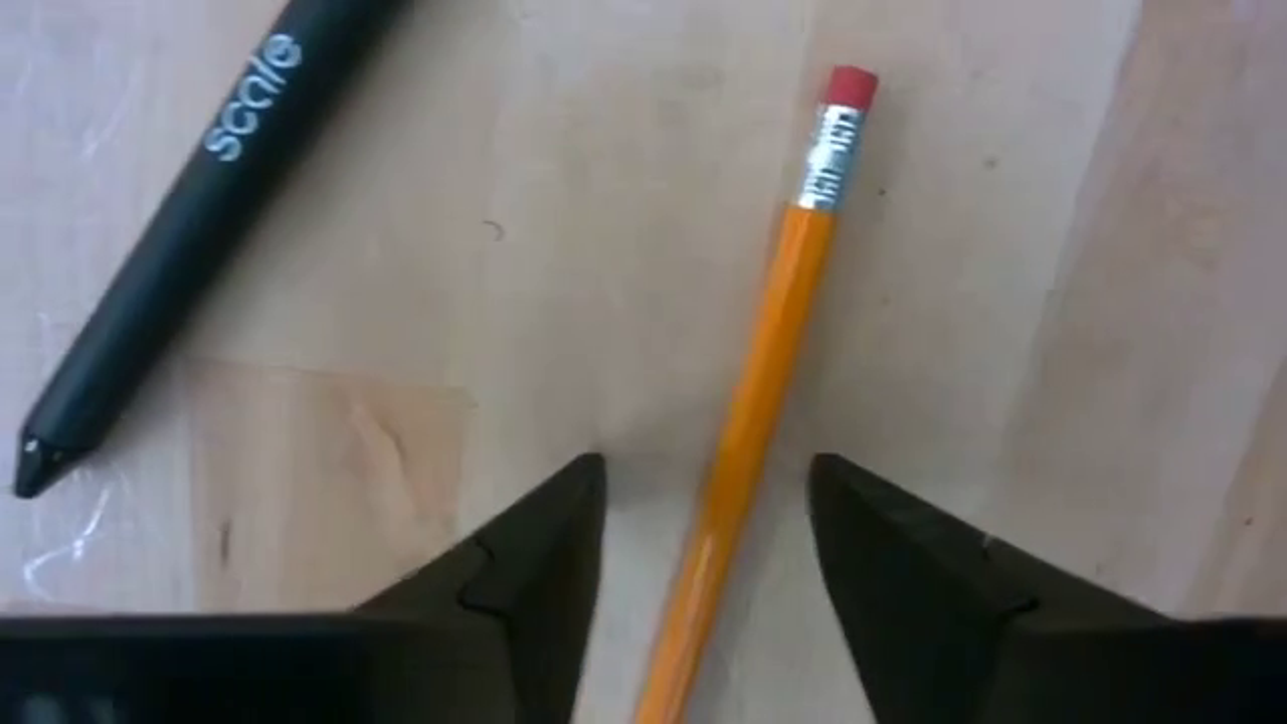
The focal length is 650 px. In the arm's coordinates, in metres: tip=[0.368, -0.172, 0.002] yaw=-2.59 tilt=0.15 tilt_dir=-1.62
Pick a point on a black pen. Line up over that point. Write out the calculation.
Black pen: at (171, 222)
Going straight down, the gripper lands at: (709, 482)
Error right in the image ~ -0.073 m
Error up in the image ~ 0.044 m
Image right, in the arm's axes = (cos(yaw), sin(yaw)) = (cos(-2.59), sin(-2.59)) = (-0.852, -0.524)
Image up, in the arm's axes = (-sin(yaw), cos(yaw)) = (0.524, -0.852)
Move = error right * image right + error up * image up = -0.073 * (-0.852, -0.524) + 0.044 * (0.524, -0.852) = (0.085, 0.001) m
Target = tip + move = (0.368, -0.172) + (0.085, 0.001) = (0.453, -0.171) m
Distance to move = sqrt(0.085**2 + 0.001**2) = 0.085 m
Lined up already (within 0.02 m)? 0.085 >= 0.02, so no
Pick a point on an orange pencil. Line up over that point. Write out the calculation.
Orange pencil: at (755, 413)
Going straight down, the gripper lands at: (709, 482)
Error right in the image ~ 0.005 m
Error up in the image ~ 0.016 m
Image right, in the arm's axes = (cos(yaw), sin(yaw)) = (cos(-2.59), sin(-2.59)) = (-0.852, -0.524)
Image up, in the arm's axes = (-sin(yaw), cos(yaw)) = (0.524, -0.852)
Move = error right * image right + error up * image up = 0.005 * (-0.852, -0.524) + 0.016 * (0.524, -0.852) = (0.004, -0.016) m
Target = tip + move = (0.368, -0.172) + (0.004, -0.016) = (0.372, -0.188) m
Distance to move = sqrt(0.004**2 + (-0.016)**2) = 0.016 m
Lined up already (within 0.02 m)? 0.016 < 0.02, so yes
